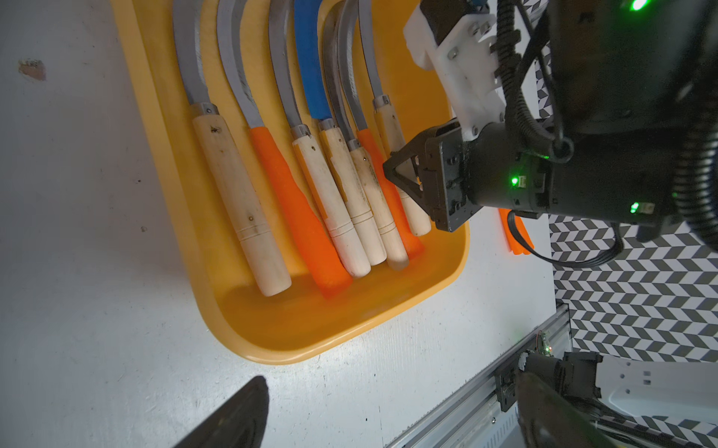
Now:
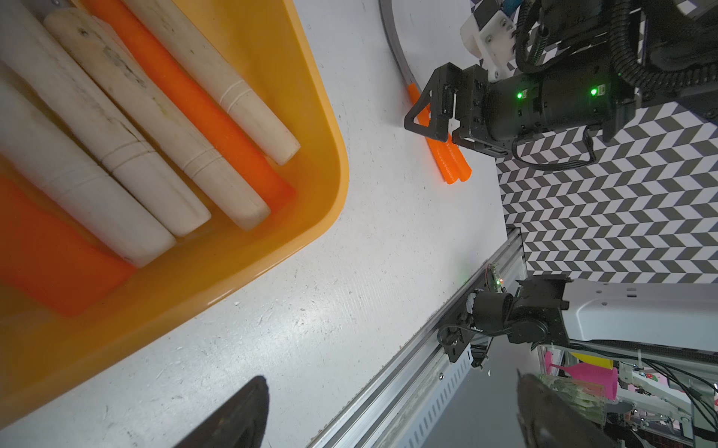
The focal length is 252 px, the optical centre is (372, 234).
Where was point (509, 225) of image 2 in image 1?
[558, 300]
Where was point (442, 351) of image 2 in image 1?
[495, 397]
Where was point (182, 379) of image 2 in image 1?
[348, 353]
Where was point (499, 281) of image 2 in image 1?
[548, 349]
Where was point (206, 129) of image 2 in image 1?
[392, 206]
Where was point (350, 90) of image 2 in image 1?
hidden
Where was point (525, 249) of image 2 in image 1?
[572, 325]
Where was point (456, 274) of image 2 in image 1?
[511, 334]
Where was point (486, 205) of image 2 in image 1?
[540, 278]
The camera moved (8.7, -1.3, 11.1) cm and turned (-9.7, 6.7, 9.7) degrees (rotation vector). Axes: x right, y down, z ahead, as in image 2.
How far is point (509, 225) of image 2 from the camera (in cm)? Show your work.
Same point in image 1: (558, 300)
Lens distortion: small
Without the rotation = (558, 300) rotated by (9.7, -6.7, -9.7) degrees = (517, 226)
Shift in x = 517 - 509 = 8 px, too small to triangulate
Depth by eye: about 64.4 cm
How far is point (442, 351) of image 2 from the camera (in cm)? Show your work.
Same point in image 1: (495, 397)
Lens distortion: small, but non-square pixels can throw off triangulation
Depth by eye: about 39.2 cm
